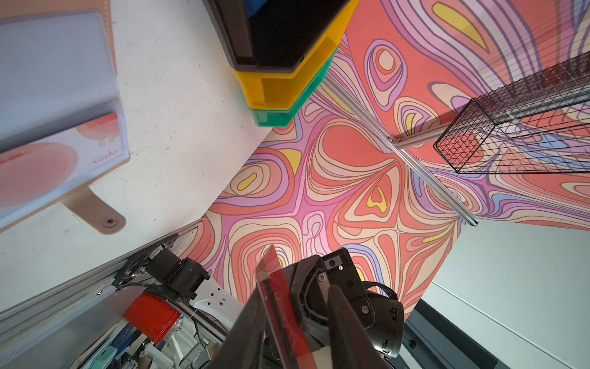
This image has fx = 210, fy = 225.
How far apart are the fingertips and the red card at (273, 280), in cm? Tell me briefly. 1.6 cm in a straight line.
